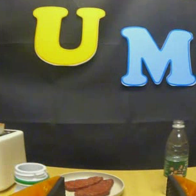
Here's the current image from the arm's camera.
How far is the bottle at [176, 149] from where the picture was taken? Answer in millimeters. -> 428 mm.
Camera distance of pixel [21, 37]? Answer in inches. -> 33.3 in.
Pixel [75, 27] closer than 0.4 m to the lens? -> Nope.
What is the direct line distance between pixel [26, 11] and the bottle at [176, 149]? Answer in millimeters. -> 885 mm.
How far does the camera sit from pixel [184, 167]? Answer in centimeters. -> 42.2 cm.
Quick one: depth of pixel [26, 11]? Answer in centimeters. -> 85.8 cm.
